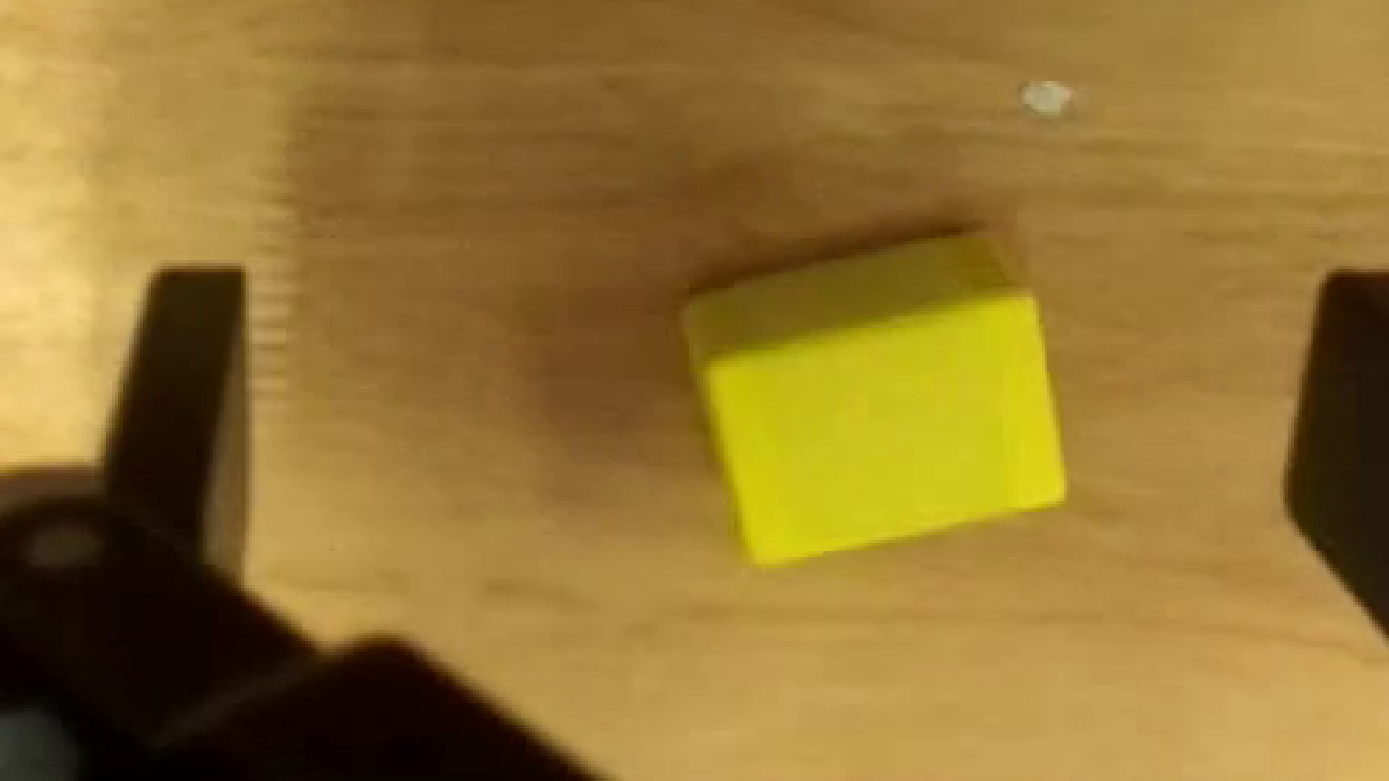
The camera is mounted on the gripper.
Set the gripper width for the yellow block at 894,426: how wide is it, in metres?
Around 0.038 metres.
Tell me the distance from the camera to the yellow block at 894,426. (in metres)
Around 0.233 metres.
